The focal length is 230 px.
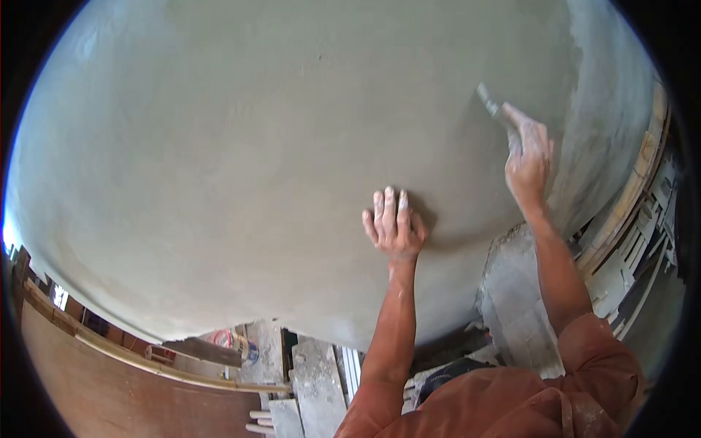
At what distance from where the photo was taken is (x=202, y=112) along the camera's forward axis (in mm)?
207

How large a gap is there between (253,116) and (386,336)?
1.313 ft

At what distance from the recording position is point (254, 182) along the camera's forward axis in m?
0.296

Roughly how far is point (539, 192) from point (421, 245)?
0.775ft

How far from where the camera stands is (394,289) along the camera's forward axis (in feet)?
1.369

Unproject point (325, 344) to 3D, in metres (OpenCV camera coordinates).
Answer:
(-0.173, 0.896, 1.528)

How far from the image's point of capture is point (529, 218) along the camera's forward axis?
0.266 m

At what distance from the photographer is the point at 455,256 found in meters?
0.600

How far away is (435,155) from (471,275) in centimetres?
60.3

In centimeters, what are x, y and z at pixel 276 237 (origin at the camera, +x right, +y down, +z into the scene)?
(-12.5, 2.0, 37.6)

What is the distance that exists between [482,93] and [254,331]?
2.234m

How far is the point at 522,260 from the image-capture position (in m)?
0.527

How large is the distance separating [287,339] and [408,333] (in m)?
1.603

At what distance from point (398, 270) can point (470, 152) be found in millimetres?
260

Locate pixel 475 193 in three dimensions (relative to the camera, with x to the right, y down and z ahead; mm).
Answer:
(265, -69, 415)

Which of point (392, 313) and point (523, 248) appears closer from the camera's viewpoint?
point (392, 313)

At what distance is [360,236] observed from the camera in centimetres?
41.2

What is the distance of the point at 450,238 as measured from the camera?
514 mm

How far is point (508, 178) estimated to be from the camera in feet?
0.887

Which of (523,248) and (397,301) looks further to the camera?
(523,248)
